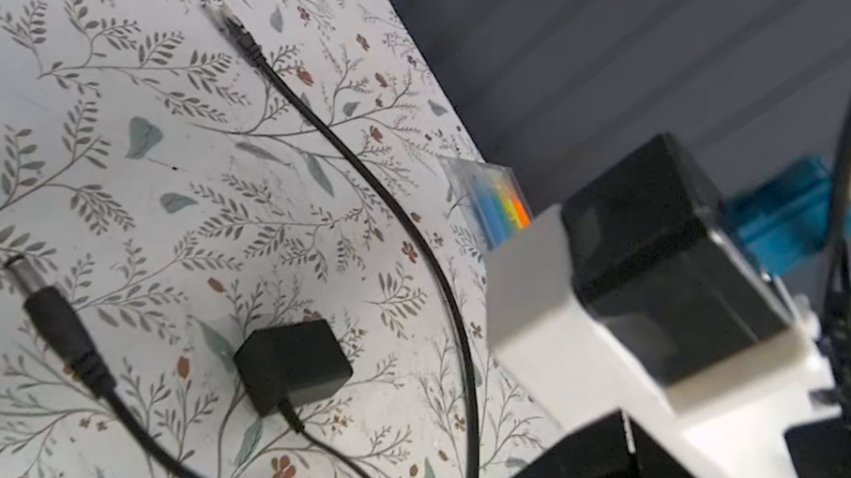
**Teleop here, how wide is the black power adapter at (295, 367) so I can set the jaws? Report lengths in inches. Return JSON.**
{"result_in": 2.1}

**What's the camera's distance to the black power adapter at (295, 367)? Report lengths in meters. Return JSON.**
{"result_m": 0.316}

